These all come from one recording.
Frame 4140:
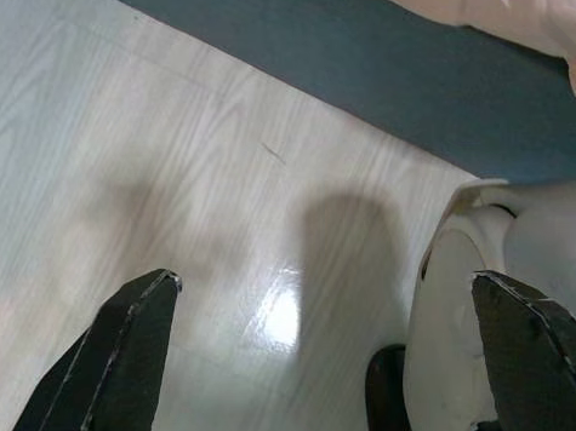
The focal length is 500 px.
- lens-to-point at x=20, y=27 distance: 20.6 in
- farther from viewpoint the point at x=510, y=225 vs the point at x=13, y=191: The point at x=13, y=191
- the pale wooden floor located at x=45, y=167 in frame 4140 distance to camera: 19.9 in
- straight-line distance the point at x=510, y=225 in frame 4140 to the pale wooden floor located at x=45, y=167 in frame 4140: 18.1 in
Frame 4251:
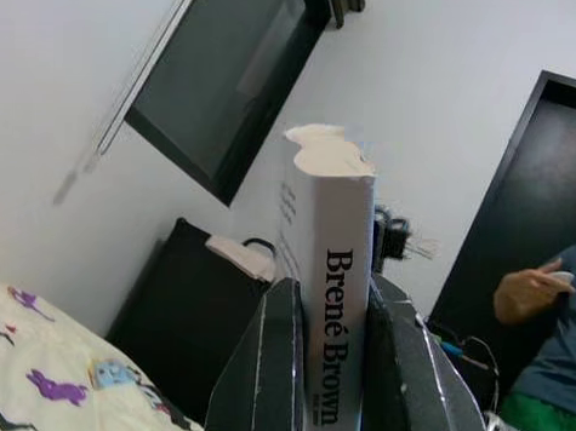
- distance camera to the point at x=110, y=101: 49.4 in
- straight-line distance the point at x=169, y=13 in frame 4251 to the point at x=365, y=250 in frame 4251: 55.1 in
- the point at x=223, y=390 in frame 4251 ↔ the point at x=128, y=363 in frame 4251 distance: 42.1 in
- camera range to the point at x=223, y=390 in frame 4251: 2.8 in
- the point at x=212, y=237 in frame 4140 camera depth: 20.1 in
